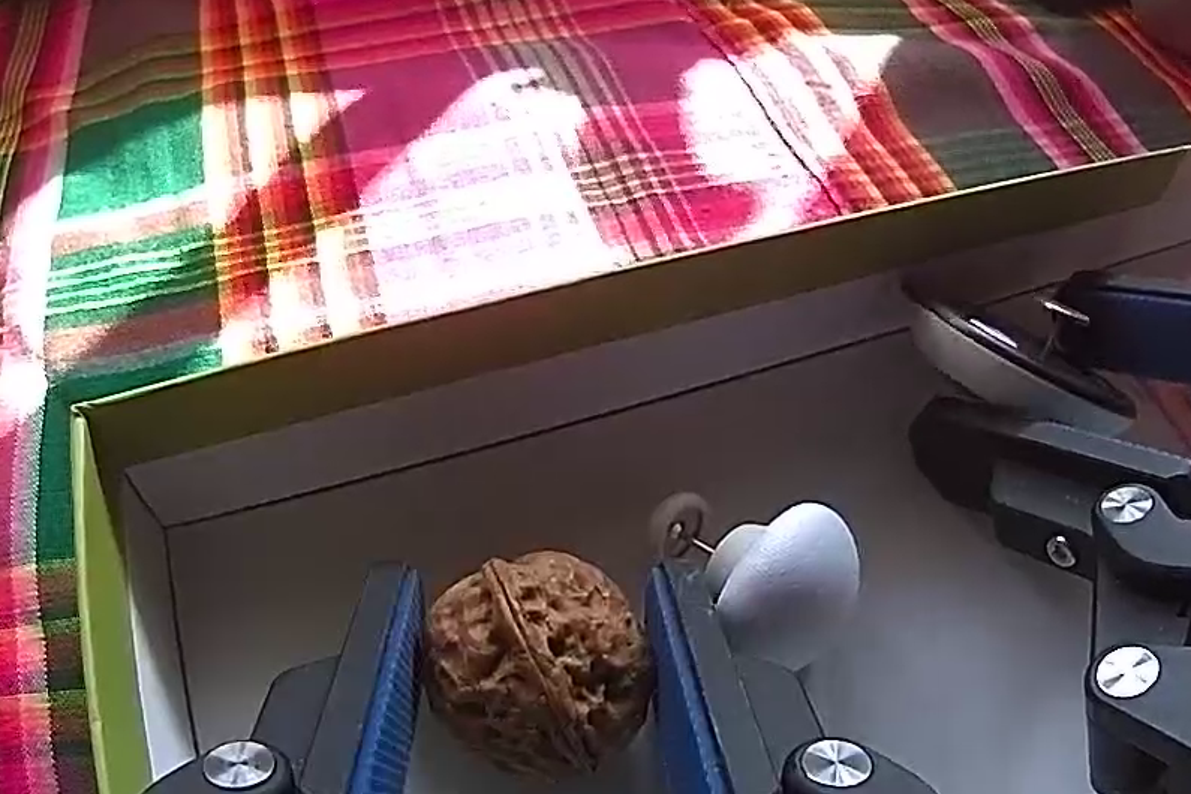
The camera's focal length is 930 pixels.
If the photo were mistakenly rotated 180 degrees and then flipped top-to-bottom, which side of centre would the white ball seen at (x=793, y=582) be on, left or right?
Answer:
left
Sweeping across the picture rightward, which of the white ball or the walnut gets touched last?
Answer:
the white ball
